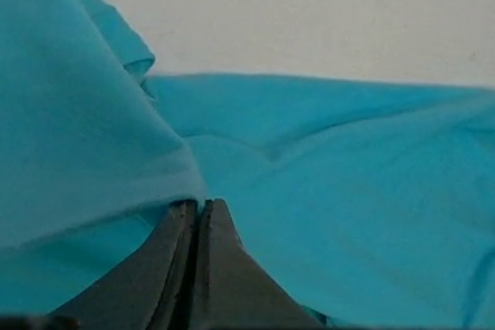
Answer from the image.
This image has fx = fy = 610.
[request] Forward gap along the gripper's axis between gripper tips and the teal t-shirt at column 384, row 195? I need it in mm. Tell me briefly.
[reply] 99 mm or so.
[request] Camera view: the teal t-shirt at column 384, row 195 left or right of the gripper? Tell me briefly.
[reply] Looks like right.
